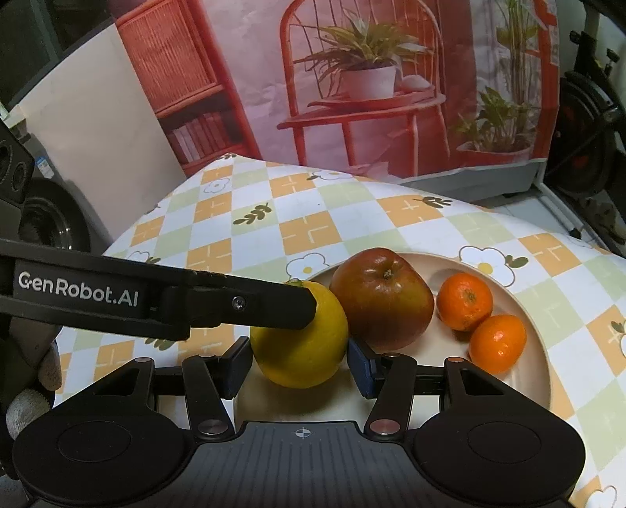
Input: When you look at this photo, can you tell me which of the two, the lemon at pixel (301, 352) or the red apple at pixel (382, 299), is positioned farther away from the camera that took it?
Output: The red apple
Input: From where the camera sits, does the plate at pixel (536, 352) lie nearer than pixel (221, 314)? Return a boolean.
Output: False
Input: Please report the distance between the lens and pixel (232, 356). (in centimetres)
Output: Approx. 11.0 cm
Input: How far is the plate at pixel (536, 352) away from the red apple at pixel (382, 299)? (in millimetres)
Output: Approx. 112 mm
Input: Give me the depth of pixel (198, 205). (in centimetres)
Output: Approx. 40.0 cm
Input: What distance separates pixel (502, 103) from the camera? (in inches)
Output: Approx. 24.2 in
